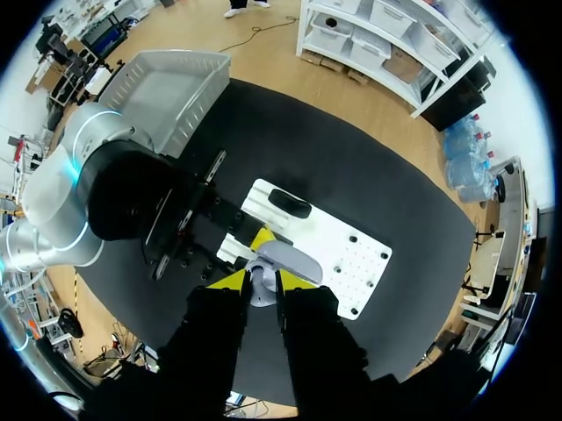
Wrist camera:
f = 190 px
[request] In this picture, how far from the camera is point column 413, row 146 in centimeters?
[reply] Around 109.7 centimeters.
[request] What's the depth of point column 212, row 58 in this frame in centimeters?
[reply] Around 28.7 centimeters.
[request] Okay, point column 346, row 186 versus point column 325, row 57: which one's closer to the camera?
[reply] Closer: point column 346, row 186
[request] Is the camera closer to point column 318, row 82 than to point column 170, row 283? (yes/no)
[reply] No
